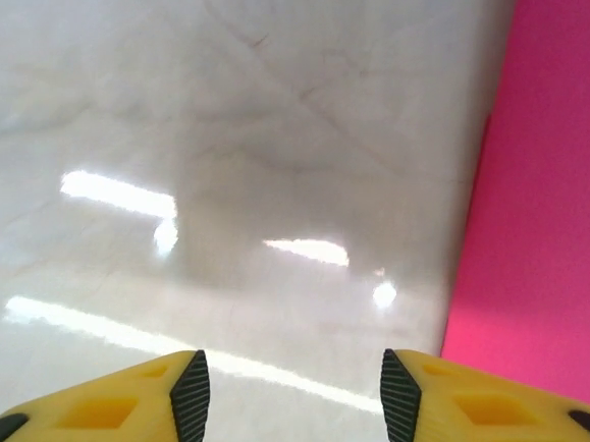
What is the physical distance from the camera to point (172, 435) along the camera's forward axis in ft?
0.224

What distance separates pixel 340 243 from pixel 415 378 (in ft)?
0.134

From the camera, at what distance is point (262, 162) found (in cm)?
9.6

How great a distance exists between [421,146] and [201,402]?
7.7 centimetres

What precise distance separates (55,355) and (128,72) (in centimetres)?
9.1

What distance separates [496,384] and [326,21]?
77 mm

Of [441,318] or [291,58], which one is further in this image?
[441,318]

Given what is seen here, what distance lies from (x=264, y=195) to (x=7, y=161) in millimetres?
63

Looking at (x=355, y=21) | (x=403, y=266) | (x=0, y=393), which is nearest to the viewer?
(x=355, y=21)

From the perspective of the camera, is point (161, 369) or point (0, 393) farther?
point (0, 393)

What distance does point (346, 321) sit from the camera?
117mm

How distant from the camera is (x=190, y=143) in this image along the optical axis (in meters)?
0.094

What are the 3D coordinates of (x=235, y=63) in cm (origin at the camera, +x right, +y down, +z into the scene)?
(-1.3, -3.4, 8.6)

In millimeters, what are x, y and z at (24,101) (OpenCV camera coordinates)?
(-61, -27, 89)

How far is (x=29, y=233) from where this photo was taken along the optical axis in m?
0.104

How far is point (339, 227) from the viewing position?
0.339 feet

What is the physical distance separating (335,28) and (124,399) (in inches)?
3.24

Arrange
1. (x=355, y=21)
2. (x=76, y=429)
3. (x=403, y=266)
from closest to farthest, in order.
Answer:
(x=76, y=429) < (x=355, y=21) < (x=403, y=266)

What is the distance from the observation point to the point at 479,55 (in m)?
0.086

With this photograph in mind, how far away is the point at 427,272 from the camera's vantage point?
0.110m

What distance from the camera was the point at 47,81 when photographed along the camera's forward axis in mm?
87

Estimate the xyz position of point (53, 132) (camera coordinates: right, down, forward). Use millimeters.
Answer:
(-57, -21, 92)
